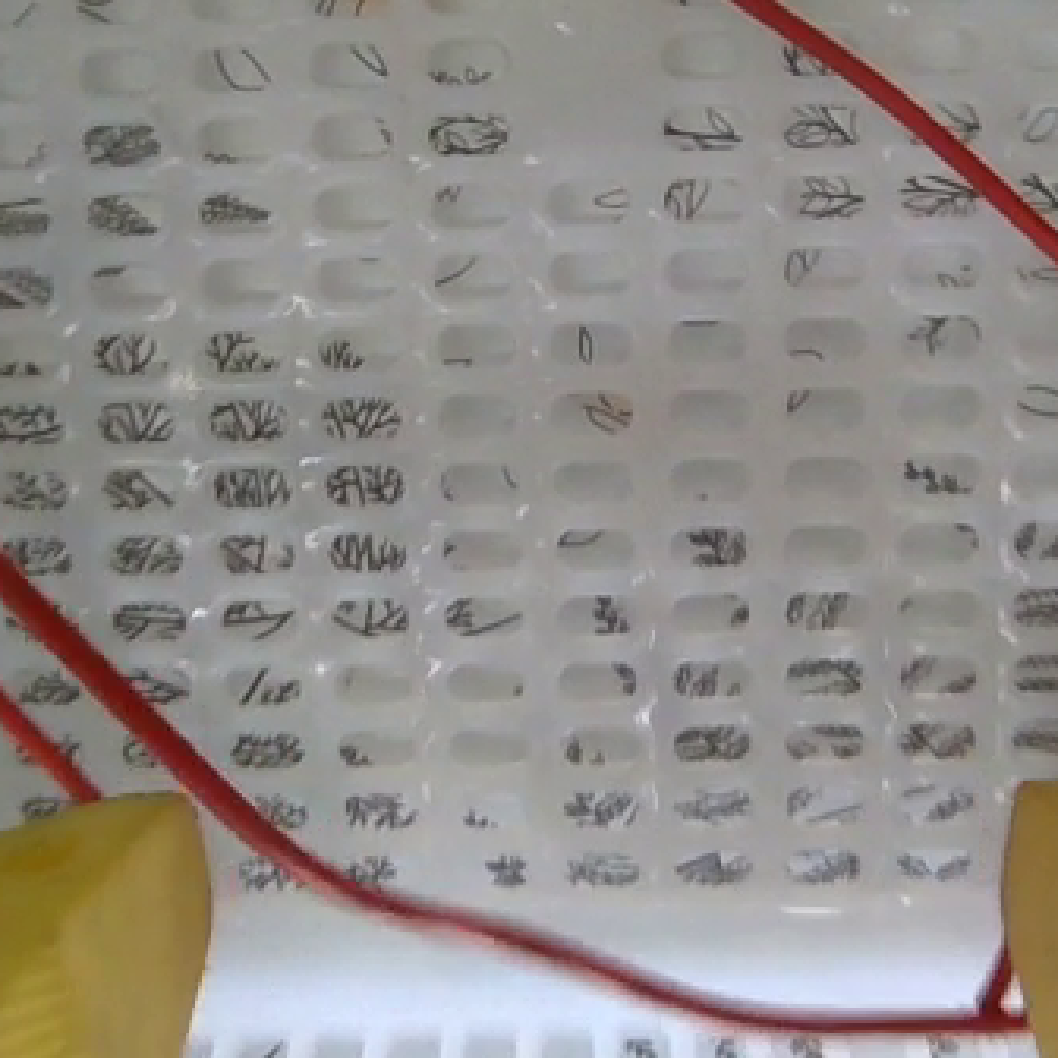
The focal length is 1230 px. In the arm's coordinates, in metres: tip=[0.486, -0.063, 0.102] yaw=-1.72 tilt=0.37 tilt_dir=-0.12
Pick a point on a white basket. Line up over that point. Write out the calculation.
White basket: at (621, 502)
Where the gripper would land: (605, 595)
Gap right in the image ≈ 0.003 m
Gap up in the image ≈ 0.014 m
Image right, in the arm's axes = (cos(yaw), sin(yaw)) = (cos(-1.72), sin(-1.72)) = (-0.149, -0.989)
Image up, in the arm's axes = (-sin(yaw), cos(yaw)) = (0.989, -0.149)
Move = gap right * image right + gap up * image up = 0.003 * (-0.149, -0.989) + 0.014 * (0.989, -0.149) = (0.013, -0.005) m
New position = tip + move = (0.486, -0.063) + (0.013, -0.005) = (0.499, -0.068) m
Length of the move = sqrt(0.013^2 + (-0.005)^2) = 0.014 m
Lined up already (within 0.02 m)? 0.014 < 0.02, so yes
